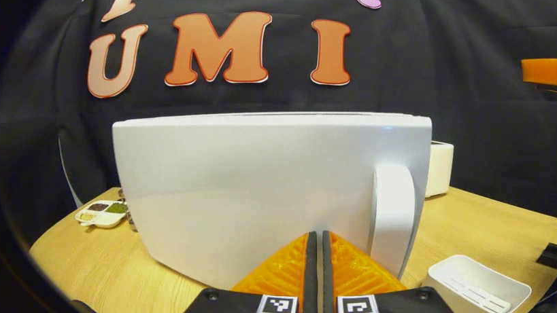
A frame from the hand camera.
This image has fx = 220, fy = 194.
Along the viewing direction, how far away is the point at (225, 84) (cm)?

Roughly 66.6 centimetres.

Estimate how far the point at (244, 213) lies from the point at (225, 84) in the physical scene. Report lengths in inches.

Roughly 24.4 inches.

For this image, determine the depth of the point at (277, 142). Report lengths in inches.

Roughly 5.1 inches.

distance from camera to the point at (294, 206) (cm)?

Roughly 14.0 centimetres.

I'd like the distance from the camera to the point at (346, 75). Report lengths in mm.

Roughly 730 millimetres.

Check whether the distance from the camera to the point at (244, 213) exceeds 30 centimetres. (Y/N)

N.

